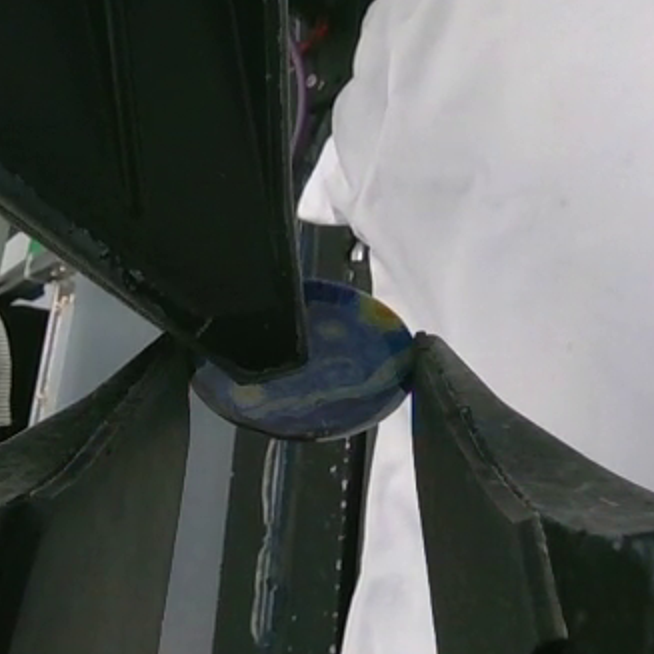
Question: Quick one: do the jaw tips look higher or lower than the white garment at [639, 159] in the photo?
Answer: lower

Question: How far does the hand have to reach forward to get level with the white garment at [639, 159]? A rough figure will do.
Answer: roughly 16 cm

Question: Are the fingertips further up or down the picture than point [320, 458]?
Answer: up

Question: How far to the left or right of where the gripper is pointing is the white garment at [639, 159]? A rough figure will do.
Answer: right by 14 cm

